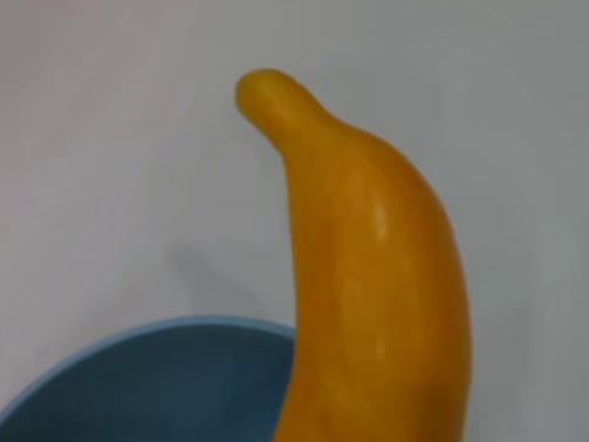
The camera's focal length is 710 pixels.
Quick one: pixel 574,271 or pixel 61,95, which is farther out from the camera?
pixel 61,95
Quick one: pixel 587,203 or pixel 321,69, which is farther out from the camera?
pixel 321,69
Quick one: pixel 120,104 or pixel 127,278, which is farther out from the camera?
pixel 120,104
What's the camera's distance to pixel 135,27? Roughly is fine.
411 millimetres
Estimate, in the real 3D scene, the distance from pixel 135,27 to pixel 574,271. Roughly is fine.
272 millimetres
